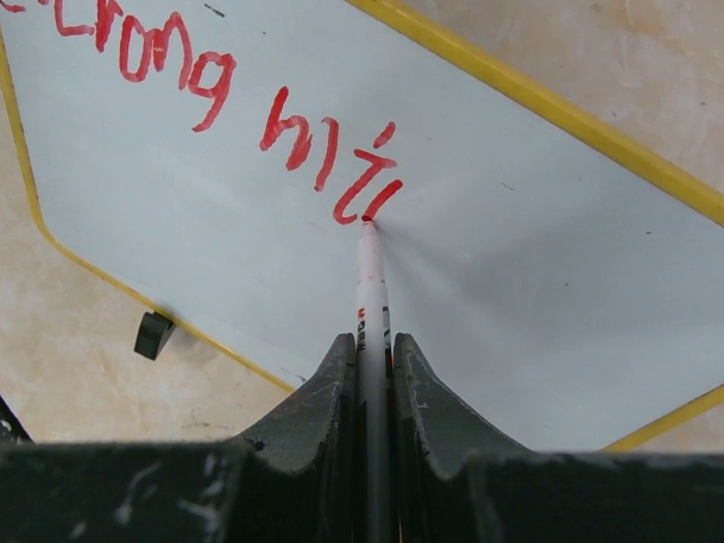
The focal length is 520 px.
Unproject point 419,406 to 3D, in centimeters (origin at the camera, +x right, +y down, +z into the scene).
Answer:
(1.0, 2.4, 8.9)

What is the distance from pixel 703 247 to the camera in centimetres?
13.7

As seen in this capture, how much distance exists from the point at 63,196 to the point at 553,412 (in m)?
0.253

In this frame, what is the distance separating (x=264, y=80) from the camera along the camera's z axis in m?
0.164

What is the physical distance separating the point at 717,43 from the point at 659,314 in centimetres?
24.4

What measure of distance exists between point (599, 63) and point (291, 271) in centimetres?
23.1

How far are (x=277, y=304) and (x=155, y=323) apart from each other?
0.283 ft

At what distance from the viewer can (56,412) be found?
1.071 ft

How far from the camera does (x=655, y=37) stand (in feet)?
0.987

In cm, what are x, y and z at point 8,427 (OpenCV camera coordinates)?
(-21.8, 9.6, 32.8)

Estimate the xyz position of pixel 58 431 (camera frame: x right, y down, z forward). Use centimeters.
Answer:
(-18.7, 9.9, 32.6)

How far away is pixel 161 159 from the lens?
0.211 meters

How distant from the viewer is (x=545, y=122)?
134 mm

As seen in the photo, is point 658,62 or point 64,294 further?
point 64,294

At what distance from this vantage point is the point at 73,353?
0.326 meters

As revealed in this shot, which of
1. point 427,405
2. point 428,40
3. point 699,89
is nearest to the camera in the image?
point 427,405

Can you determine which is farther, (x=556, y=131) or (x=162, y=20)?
(x=162, y=20)

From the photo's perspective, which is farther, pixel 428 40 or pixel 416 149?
pixel 416 149

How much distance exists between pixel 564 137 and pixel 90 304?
297mm

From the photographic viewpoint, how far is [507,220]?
0.157m

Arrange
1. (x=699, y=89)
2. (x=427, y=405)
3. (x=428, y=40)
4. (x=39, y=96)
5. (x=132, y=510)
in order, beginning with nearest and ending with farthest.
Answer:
(x=132, y=510) → (x=427, y=405) → (x=428, y=40) → (x=39, y=96) → (x=699, y=89)

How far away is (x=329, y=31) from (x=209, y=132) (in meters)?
0.067

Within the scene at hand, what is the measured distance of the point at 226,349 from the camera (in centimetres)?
30.0
